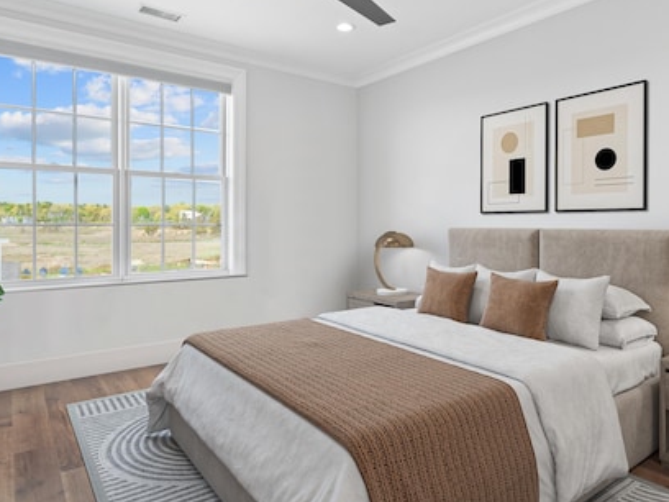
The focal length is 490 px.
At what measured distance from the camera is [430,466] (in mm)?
1588

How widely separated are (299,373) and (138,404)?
1.82 metres

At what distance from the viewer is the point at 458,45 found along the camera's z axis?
408cm

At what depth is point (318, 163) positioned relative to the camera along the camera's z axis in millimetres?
5183

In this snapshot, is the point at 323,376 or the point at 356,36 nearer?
the point at 323,376

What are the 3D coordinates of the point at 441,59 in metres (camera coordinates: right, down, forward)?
(0.99, -1.76, 4.32)

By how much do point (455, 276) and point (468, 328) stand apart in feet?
1.63

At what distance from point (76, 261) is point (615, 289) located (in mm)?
3971

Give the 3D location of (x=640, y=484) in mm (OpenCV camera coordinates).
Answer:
(1458, 1108, 2265)

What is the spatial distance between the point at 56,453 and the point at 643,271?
3.46m

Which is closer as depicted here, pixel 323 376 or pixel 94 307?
pixel 323 376

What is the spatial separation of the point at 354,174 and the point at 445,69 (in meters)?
1.60

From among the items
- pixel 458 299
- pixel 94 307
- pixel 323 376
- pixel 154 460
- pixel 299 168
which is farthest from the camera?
pixel 299 168

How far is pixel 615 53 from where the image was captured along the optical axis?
2988mm

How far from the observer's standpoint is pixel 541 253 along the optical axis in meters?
3.35

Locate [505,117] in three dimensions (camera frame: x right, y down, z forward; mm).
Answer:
(1370, -1067, 3727)

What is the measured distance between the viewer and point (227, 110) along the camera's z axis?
186 inches

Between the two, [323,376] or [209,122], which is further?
[209,122]

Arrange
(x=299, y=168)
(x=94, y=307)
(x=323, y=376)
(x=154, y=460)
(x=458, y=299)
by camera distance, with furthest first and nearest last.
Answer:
(x=299, y=168) → (x=94, y=307) → (x=458, y=299) → (x=154, y=460) → (x=323, y=376)

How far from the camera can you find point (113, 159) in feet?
13.8

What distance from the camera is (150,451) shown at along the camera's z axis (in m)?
2.78

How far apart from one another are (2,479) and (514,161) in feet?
12.1

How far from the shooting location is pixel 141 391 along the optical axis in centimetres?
374
